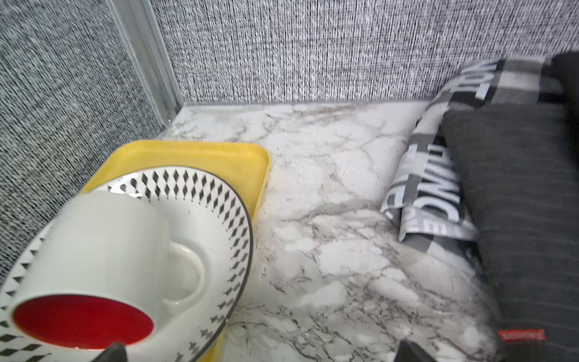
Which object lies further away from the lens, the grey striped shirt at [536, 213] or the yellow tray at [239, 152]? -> The yellow tray
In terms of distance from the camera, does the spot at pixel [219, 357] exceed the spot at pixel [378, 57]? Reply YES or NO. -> NO
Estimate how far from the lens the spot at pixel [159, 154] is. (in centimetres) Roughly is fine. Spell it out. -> Thirty-five centimetres
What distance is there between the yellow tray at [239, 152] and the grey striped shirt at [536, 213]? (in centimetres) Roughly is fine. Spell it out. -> Twenty-seven centimetres
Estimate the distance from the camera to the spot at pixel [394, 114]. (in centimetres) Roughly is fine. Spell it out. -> Thirty-seven centimetres
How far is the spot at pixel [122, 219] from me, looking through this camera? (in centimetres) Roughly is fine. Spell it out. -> Seventeen centimetres
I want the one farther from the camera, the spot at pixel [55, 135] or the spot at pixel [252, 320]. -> The spot at pixel [55, 135]
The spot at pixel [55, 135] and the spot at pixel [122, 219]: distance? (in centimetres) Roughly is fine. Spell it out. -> Twenty-two centimetres
